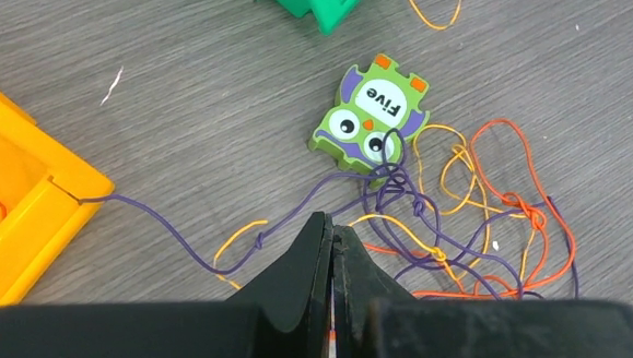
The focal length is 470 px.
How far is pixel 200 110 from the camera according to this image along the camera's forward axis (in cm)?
27.3

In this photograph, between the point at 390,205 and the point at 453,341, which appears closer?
the point at 453,341

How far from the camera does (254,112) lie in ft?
0.910

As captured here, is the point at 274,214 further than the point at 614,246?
No

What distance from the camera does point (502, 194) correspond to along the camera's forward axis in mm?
287

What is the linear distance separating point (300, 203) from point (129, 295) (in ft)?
0.329

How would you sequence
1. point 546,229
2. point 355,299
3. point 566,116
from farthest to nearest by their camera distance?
point 566,116 > point 546,229 > point 355,299

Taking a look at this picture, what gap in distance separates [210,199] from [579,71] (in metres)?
0.261

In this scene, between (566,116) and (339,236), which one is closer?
(339,236)

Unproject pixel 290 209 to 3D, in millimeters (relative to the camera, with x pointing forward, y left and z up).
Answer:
(268, 14, -17)

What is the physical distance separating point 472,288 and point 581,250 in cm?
7.8

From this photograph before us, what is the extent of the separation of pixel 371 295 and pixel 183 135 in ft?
0.679

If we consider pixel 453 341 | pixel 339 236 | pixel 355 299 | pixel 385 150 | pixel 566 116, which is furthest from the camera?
pixel 566 116

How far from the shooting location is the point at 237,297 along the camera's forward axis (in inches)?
3.36

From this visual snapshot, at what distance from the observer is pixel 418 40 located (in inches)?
11.96

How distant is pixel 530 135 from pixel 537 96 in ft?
0.096

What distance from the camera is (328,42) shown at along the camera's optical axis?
11.60 inches

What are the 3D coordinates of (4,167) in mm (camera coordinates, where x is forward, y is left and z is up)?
(249, 159, 6)

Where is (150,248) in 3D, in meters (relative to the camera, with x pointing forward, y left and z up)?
(0.253, 0.087, -0.036)

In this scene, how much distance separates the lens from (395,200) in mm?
276

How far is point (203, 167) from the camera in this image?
0.873ft

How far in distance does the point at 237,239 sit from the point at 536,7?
259 millimetres

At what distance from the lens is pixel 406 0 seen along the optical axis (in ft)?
1.014
